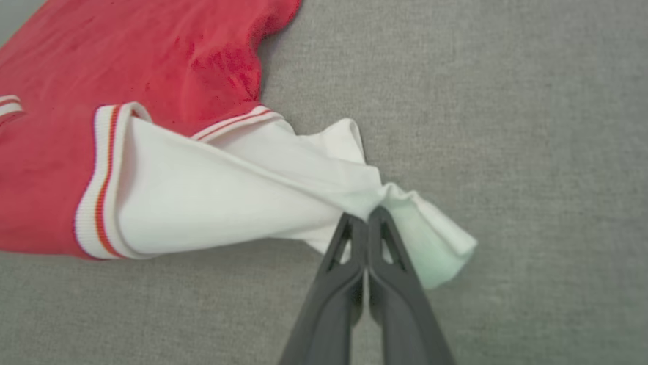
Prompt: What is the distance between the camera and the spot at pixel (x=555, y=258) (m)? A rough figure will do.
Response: about 0.13 metres

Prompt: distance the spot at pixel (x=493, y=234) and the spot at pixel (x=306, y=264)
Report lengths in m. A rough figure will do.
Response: about 0.09 metres

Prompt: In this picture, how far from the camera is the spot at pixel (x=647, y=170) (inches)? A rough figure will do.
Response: about 5 inches

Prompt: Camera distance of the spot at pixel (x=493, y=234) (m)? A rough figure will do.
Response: about 0.15 metres

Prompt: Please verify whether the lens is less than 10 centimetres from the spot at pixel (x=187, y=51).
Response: no

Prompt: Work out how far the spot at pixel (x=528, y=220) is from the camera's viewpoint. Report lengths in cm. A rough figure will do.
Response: about 14 centimetres

